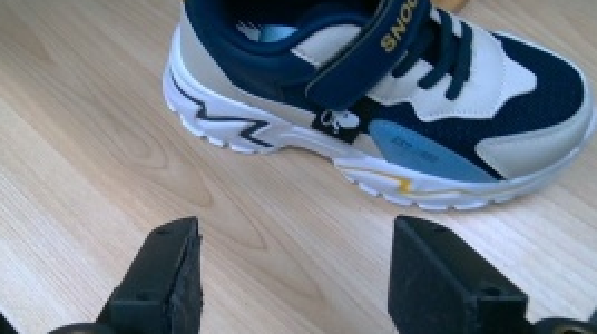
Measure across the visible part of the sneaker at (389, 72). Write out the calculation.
True span ≈ 19.5 cm
Endpoints: (184, 6), (589, 137)
Span in the image = √((589 - 184)² + (137 - 6)²) = 426 px
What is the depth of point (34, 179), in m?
0.281
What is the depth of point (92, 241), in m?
0.264
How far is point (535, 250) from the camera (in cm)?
24.3
